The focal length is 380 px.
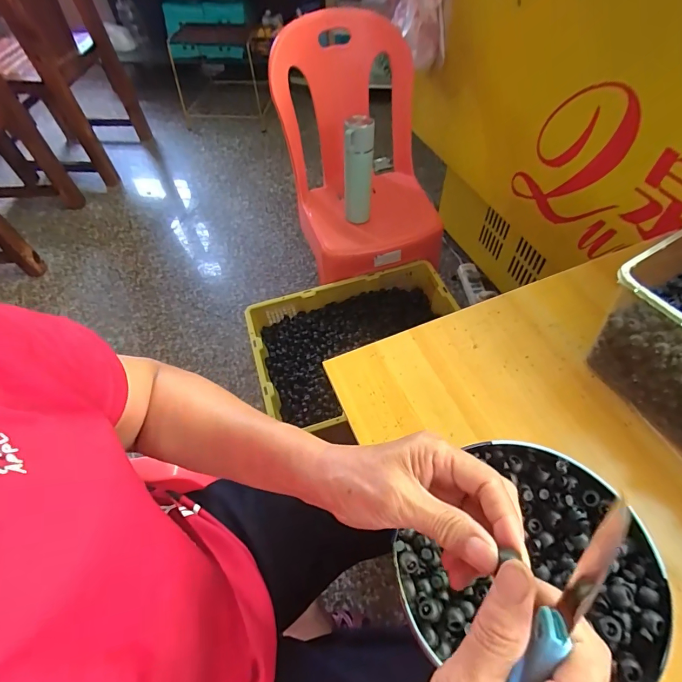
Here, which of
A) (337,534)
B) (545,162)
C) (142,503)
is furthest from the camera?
(545,162)

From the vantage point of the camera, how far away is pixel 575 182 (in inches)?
28.07

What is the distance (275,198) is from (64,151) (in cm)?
100.8

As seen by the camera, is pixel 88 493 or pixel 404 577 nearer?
pixel 88 493

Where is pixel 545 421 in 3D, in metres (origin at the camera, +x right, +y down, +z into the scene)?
(0.233, 0.091, 0.426)

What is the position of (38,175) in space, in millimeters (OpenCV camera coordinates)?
(-1214, -668, 1608)

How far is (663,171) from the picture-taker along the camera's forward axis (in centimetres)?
56.4

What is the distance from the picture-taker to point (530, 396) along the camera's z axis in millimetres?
440

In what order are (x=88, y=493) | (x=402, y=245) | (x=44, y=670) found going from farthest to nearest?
(x=402, y=245) → (x=88, y=493) → (x=44, y=670)

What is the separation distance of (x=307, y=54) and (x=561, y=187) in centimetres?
64.1

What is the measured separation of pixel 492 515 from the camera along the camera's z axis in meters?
0.213

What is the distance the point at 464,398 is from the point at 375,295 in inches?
21.77

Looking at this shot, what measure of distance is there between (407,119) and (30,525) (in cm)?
112.5

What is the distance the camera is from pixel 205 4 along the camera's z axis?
1.752 meters

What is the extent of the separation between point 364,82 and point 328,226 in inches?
15.82

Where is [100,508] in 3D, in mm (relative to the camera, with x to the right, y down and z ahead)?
(-134, 94, 222)

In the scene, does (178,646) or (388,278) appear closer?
(178,646)

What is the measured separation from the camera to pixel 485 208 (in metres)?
1.125

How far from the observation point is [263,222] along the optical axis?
1423 mm

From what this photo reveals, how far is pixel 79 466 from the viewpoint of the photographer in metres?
0.224

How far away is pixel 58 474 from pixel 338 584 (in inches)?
29.40

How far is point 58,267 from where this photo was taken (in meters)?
1.357

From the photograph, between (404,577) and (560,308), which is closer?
(404,577)
